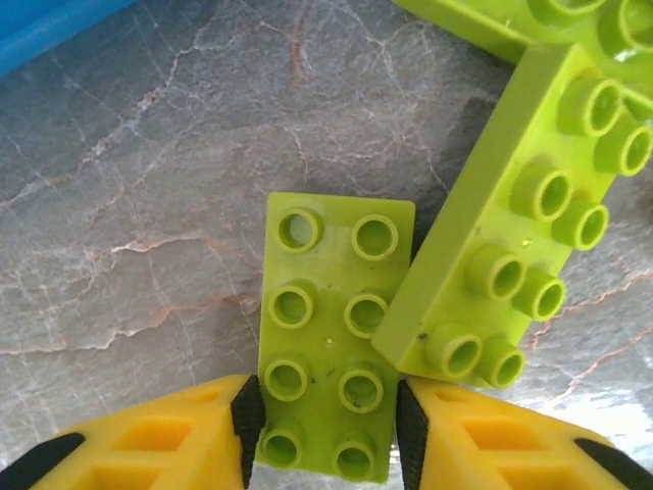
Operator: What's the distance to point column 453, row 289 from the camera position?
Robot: 7.1 centimeters
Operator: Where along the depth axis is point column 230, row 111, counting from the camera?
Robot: 9.5 centimeters
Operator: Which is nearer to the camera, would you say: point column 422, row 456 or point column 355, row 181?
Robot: point column 422, row 456
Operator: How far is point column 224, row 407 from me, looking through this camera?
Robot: 7.2 centimeters
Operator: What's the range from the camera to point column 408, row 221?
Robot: 8.2 centimeters
